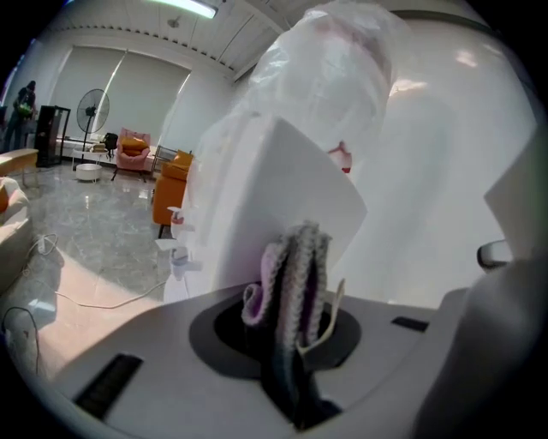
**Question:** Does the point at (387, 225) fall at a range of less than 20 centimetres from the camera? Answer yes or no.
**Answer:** No

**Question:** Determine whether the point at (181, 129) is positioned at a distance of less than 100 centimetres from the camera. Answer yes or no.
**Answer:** No

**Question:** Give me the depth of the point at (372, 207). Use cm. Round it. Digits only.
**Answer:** 43

